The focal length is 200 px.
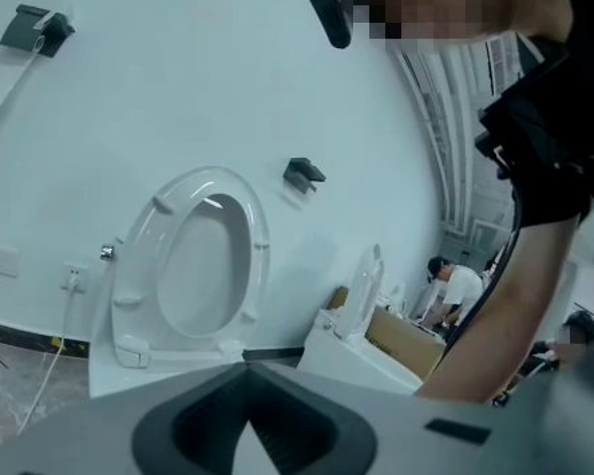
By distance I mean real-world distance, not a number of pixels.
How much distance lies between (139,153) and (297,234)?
81.0 centimetres

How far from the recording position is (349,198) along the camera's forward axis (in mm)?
1347

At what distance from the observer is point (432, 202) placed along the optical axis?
297.8 cm

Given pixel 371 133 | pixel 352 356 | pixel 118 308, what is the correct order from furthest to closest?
pixel 371 133 → pixel 352 356 → pixel 118 308

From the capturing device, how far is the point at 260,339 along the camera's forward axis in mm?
1109

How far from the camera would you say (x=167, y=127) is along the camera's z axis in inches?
21.50

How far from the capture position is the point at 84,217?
16.29 inches

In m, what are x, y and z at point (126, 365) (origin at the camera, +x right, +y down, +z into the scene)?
(-0.305, 0.236, 0.240)

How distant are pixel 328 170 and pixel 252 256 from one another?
33.00 inches

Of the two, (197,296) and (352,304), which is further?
(352,304)

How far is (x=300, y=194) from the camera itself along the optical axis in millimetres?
1036

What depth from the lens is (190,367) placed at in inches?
13.01

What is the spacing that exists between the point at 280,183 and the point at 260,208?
0.46 meters

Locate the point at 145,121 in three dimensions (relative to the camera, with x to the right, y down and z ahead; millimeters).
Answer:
(-456, -393, 490)

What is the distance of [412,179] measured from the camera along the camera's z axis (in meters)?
2.11

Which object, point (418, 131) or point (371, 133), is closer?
point (371, 133)

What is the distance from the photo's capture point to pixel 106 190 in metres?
0.45

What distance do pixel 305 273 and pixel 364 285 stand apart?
0.36m

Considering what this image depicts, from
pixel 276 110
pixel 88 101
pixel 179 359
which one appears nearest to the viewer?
pixel 179 359

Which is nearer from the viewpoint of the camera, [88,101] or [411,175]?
[88,101]

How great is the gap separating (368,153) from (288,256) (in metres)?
0.93

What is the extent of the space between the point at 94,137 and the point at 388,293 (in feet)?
9.68

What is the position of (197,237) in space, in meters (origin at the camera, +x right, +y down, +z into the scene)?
(-0.221, -0.004, 0.415)
